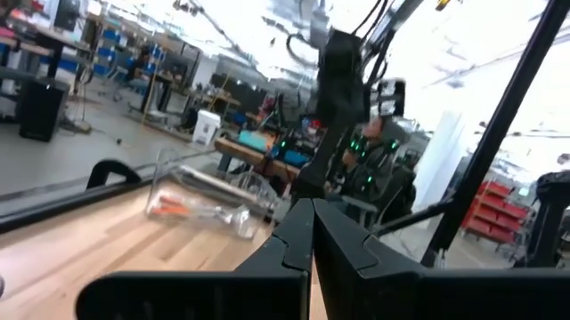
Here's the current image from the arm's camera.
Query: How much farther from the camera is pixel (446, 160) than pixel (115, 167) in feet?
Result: 13.6
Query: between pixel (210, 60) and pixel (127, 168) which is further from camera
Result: pixel (210, 60)
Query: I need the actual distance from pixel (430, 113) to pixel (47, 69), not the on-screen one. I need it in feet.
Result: 18.4
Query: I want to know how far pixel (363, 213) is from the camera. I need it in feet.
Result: 6.2
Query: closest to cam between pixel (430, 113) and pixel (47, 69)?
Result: pixel (47, 69)
